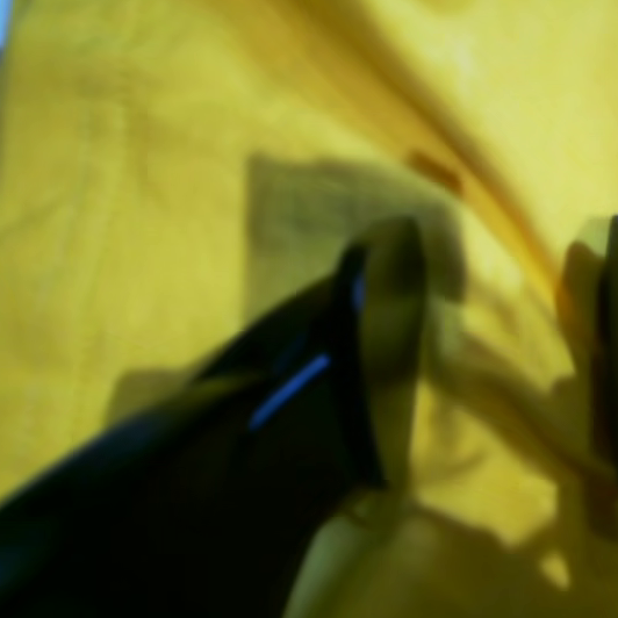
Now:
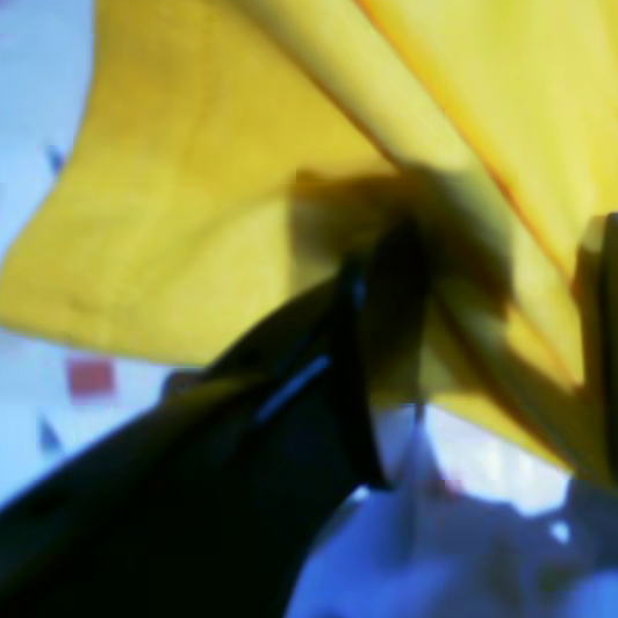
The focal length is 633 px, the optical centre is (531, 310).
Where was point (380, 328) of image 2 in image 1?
on the gripper
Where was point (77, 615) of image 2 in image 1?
on the gripper
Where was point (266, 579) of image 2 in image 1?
on the gripper
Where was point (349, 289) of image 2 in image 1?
on the gripper
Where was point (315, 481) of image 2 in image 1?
on the gripper
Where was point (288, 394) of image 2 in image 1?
on the gripper
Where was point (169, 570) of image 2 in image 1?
on the gripper
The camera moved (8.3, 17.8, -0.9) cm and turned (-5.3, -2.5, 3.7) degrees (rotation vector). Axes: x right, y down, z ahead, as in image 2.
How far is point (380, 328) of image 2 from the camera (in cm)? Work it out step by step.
In image 1: it moves with the camera, so can't triangulate
Depth by eye ~ 9.4 cm
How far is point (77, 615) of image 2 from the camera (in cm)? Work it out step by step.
In image 1: it moves with the camera, so can't triangulate
Depth by eye ~ 5.1 cm
